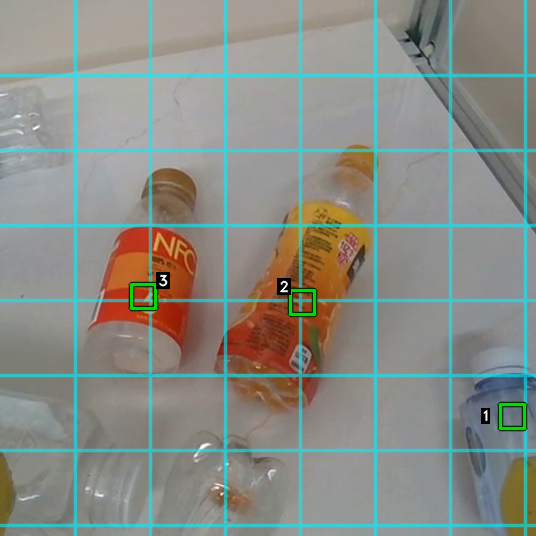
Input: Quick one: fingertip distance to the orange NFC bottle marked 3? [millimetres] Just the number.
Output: 213
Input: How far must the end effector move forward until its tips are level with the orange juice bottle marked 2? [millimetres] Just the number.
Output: 193
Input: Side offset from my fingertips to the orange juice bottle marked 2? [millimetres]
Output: right 28
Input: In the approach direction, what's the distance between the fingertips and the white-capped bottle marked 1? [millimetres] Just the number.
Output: 142
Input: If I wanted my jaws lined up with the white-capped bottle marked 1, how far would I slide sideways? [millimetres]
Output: right 138
